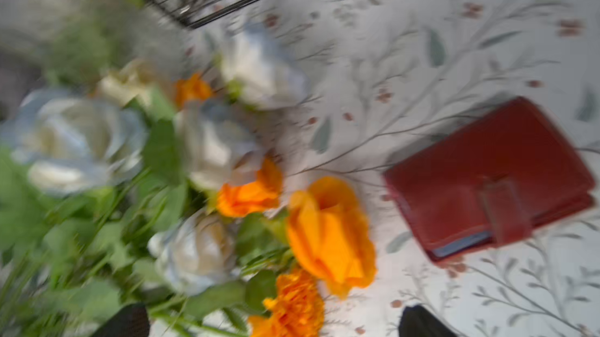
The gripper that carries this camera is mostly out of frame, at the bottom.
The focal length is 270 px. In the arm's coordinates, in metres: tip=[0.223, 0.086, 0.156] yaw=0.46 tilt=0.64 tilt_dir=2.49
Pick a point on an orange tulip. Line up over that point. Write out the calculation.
Orange tulip: pixel (327, 228)
Where the gripper would land: (321, 258)
Offset right in the picture ≈ 0.005 m
Offset up in the picture ≈ 0.019 m
Picture right, in the arm's axes = (cos(yaw), sin(yaw)) = (cos(0.46), sin(0.46)) = (0.896, 0.444)
Picture up, in the arm's axes = (-sin(yaw), cos(yaw)) = (-0.444, 0.896)
Move = offset right × picture right + offset up × picture up = 0.005 × (0.896, 0.444) + 0.019 × (-0.444, 0.896) = (-0.004, 0.019) m
New position = tip + move = (0.223, 0.086) + (-0.004, 0.019) = (0.219, 0.105) m
Length of the move = √((-0.004)² + 0.019²) = 0.019 m
Lined up before the move (within 0.02 m)? 0.019 < 0.02, so yes
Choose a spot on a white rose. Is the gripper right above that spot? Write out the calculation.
White rose: pixel (194, 255)
Where the gripper would land: (321, 258)
Offset right in the picture ≈ -0.093 m
Offset up in the picture ≈ -0.003 m
Picture right, in the arm's axes = (cos(yaw), sin(yaw)) = (cos(0.46), sin(0.46)) = (0.896, 0.444)
Picture up, in the arm's axes = (-sin(yaw), cos(yaw)) = (-0.444, 0.896)
Move = offset right × picture right + offset up × picture up = -0.093 × (0.896, 0.444) + (-0.003) × (-0.444, 0.896) = (-0.082, -0.044) m
New position = tip + move = (0.223, 0.086) + (-0.082, -0.044) = (0.141, 0.042) m
Length of the move = √((-0.082)² + (-0.044)²) = 0.093 m
Lined up (within 0.02 m)? 0.093 ≥ 0.02, so no
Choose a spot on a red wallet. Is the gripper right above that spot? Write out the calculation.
Red wallet: pixel (503, 177)
Where the gripper would land: (321, 258)
Offset right in the picture ≈ 0.118 m
Offset up in the picture ≈ 0.051 m
Picture right, in the arm's axes = (cos(yaw), sin(yaw)) = (cos(0.46), sin(0.46)) = (0.896, 0.444)
Picture up, in the arm's axes = (-sin(yaw), cos(yaw)) = (-0.444, 0.896)
Move = offset right × picture right + offset up × picture up = 0.118 × (0.896, 0.444) + 0.051 × (-0.444, 0.896) = (0.083, 0.098) m
New position = tip + move = (0.223, 0.086) + (0.083, 0.098) = (0.306, 0.184) m
Length of the move = √(0.083² + 0.098²) = 0.128 m
Lined up (within 0.02 m)? 0.128 ≥ 0.02, so no
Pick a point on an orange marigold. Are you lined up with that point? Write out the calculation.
Orange marigold: pixel (284, 336)
Where the gripper would land: (321, 258)
Offset right in the picture ≈ -0.029 m
Offset up in the picture ≈ -0.057 m
Picture right, in the arm's axes = (cos(yaw), sin(yaw)) = (cos(0.46), sin(0.46)) = (0.896, 0.444)
Picture up, in the arm's axes = (-sin(yaw), cos(yaw)) = (-0.444, 0.896)
Move = offset right × picture right + offset up × picture up = -0.029 × (0.896, 0.444) + (-0.057) × (-0.444, 0.896) = (-0.001, -0.064) m
New position = tip + move = (0.223, 0.086) + (-0.001, -0.064) = (0.222, 0.022) m
Length of the move = √((-0.001)² + (-0.064)²) = 0.064 m
Lined up (within 0.02 m)? 0.064 ≥ 0.02, so no
